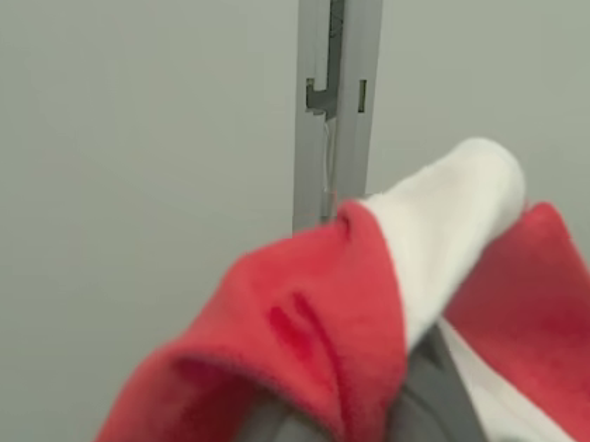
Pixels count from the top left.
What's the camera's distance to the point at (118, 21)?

Somewhere near 62.6 cm.

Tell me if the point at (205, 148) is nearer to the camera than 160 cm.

Yes

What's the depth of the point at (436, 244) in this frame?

9.5 cm.

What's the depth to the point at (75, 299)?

Looks like 71.3 cm.

